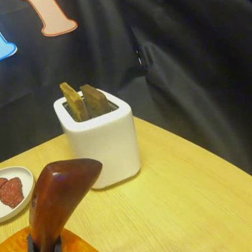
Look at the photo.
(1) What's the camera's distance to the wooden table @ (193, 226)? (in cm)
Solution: 24.9
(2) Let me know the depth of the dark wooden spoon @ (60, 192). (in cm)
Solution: 7.8
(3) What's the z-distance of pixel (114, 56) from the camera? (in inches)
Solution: 31.0
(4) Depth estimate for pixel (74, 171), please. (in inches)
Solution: 3.3
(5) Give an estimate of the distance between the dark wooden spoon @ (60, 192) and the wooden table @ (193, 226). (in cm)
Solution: 26.8
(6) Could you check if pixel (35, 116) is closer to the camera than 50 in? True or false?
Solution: True.
